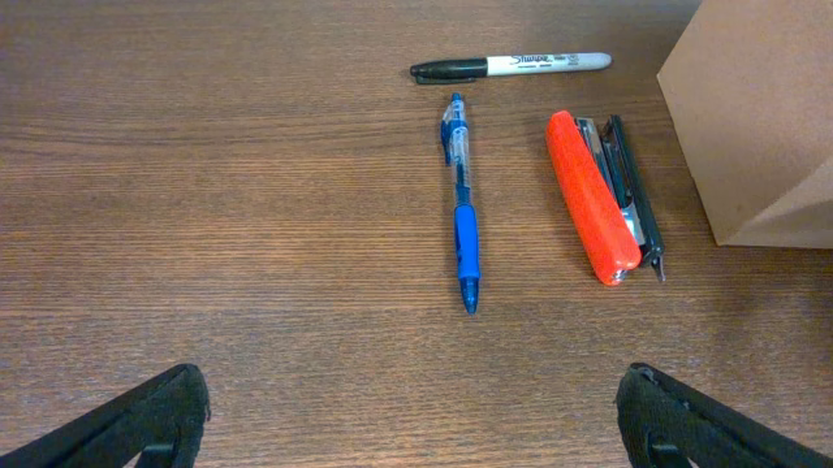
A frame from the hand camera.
(1) Estimate the camera's range to the blue pen at column 452, row 128. Give it in millimeters. Format: JSON
Solution: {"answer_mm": 253}
(2) Does the end effector need a leftward or rightward shift to align with the blue pen at column 452, row 128? Format: JSON
Solution: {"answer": "right"}
(3) What vertical correction in the tool frame aligns the tool tip with the blue pen at column 452, row 128 in millimeters? Format: JSON Count up as positive.
Solution: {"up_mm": 18}
